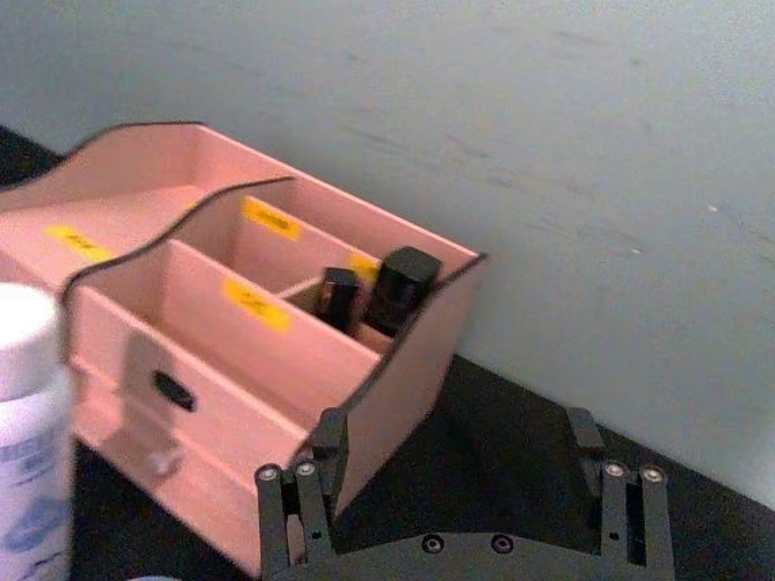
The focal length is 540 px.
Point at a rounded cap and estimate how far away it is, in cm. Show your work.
Position in the image: (29, 310)
Edge pixels: (30, 287), (30, 392)
Span in the image = 392 - 287 = 105 px
Real span ≈ 3.6 cm
Depth = focal length · real span / span in the image = 540 · 3.6 / 105 = 18.5 cm
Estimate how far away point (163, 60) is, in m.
0.55
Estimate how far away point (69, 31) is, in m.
0.58
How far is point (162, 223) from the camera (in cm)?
39.1
